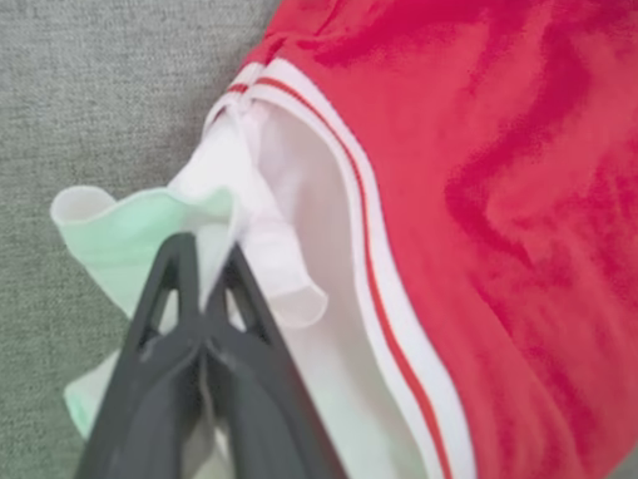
Operator: Next, the distance between the jersey @ 596,99 and point 495,290.
Robot: 0.069 m.
Operator: Camera-to-jersey @ 596,99 range?
Robot: 0.187 m.
Operator: How far from point 583,291 is point 143,0?
Robot: 0.134 m.
